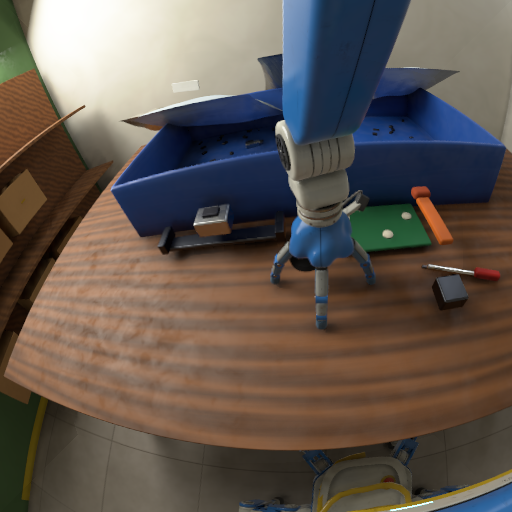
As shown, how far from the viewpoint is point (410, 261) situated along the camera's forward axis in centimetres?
44.9

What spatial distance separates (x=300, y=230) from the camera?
34.8 cm

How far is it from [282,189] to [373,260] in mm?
236

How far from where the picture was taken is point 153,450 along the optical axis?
2.960ft

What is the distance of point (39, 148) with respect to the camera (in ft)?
3.880

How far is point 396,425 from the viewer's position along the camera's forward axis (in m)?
0.276

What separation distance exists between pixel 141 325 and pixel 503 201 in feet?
3.121

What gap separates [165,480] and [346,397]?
1.041 metres

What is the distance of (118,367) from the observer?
0.426m

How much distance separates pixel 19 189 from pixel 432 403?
1.675 m

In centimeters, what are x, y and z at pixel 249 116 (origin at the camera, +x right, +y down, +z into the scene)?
(-2.2, -46.5, 79.6)

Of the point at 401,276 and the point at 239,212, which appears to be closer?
the point at 401,276

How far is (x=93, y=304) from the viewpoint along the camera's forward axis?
1.807ft

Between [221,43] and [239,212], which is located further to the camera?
[221,43]

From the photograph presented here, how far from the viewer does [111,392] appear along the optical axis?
1.286ft

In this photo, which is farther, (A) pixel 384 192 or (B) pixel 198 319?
(A) pixel 384 192

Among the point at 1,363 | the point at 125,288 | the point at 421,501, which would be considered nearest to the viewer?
the point at 421,501

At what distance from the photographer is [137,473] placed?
0.824 metres

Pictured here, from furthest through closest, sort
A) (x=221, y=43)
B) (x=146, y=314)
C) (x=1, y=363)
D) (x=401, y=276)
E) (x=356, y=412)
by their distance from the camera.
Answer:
(x=221, y=43), (x=1, y=363), (x=146, y=314), (x=401, y=276), (x=356, y=412)

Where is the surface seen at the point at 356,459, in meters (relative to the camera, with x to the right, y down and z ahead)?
(0.286, 0.579, 0.556)

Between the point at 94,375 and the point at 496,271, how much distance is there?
32.01 inches

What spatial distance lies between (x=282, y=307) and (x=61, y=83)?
202.7 cm

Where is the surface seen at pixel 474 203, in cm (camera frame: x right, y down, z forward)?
(56.1, -13.5, 50.5)
